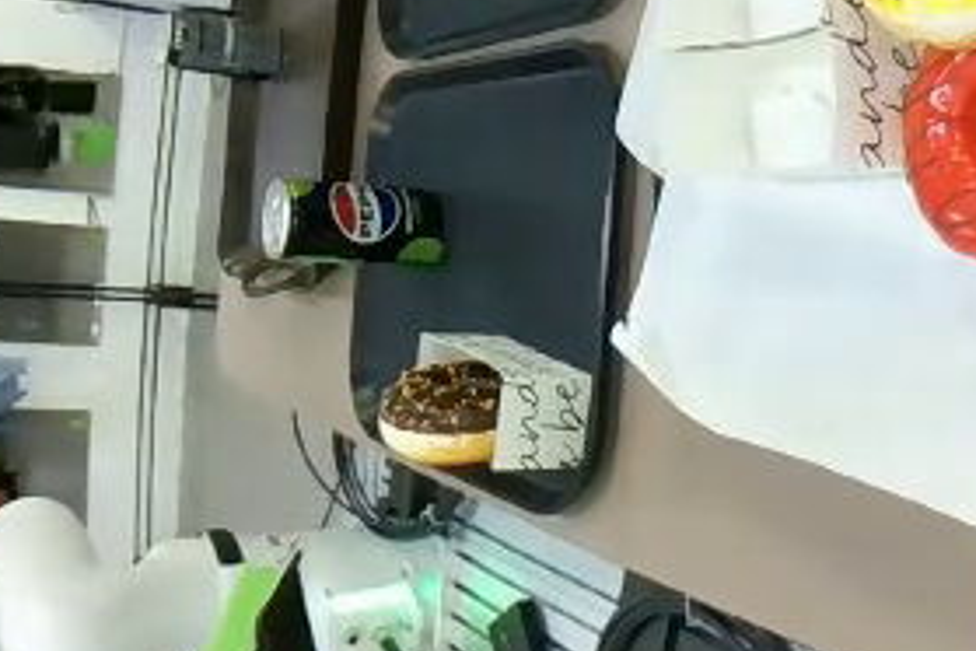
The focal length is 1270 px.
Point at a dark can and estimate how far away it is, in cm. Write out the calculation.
Location: (334, 222)
Edges: (263, 218), (441, 225)
Apparent size = √((441 - 263)² + (225 - 218)²) = 178 px
Physical size ≈ 11.9 cm
Depth = focal length · physical size / apparent size = 1270 · 11.9 / 178 = 84.9 cm
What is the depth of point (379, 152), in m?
0.938
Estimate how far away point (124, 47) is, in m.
3.612
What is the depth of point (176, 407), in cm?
360.5
